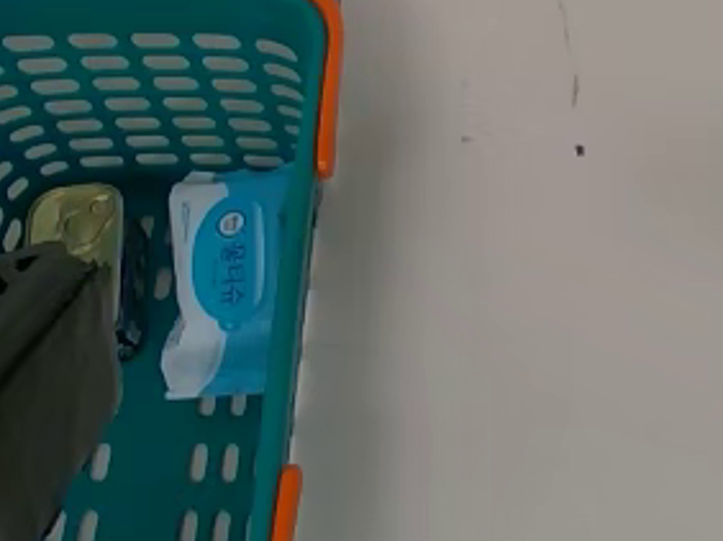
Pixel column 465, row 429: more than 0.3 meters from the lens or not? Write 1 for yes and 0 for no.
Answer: 1
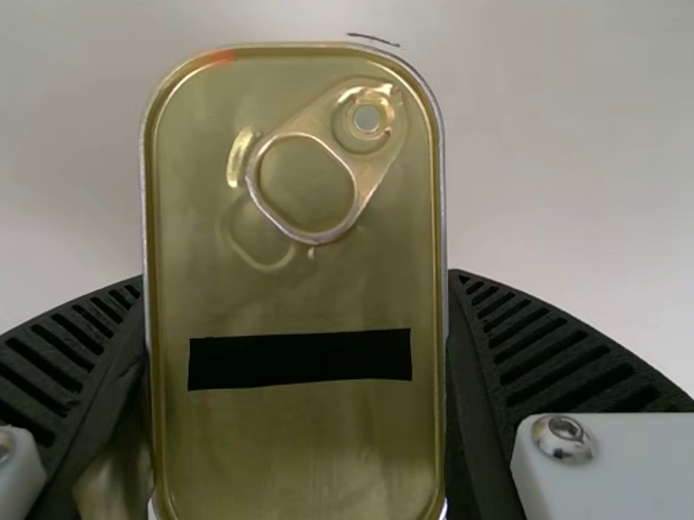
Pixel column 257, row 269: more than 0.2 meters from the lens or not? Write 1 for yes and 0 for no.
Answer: 0
